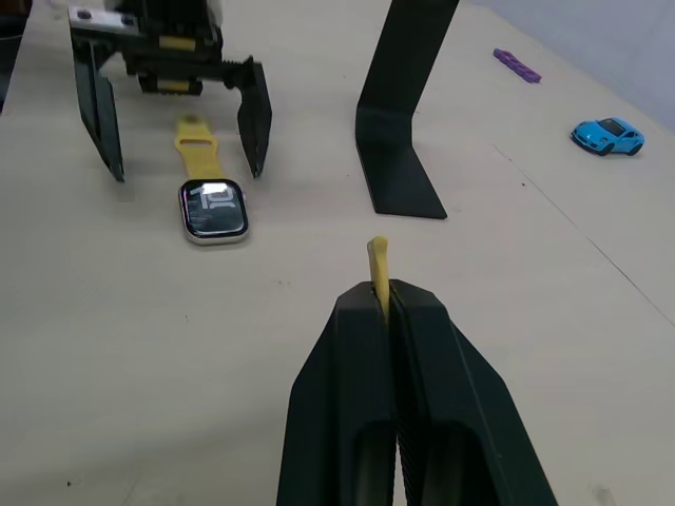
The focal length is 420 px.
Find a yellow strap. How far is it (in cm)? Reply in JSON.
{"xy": [195, 142], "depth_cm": 27.8}
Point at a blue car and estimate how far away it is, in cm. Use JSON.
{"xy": [608, 136], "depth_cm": 45.9}
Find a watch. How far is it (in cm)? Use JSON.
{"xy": [212, 199], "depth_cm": 22.9}
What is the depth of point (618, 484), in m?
0.185
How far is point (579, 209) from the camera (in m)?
0.360
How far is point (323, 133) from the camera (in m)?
0.339
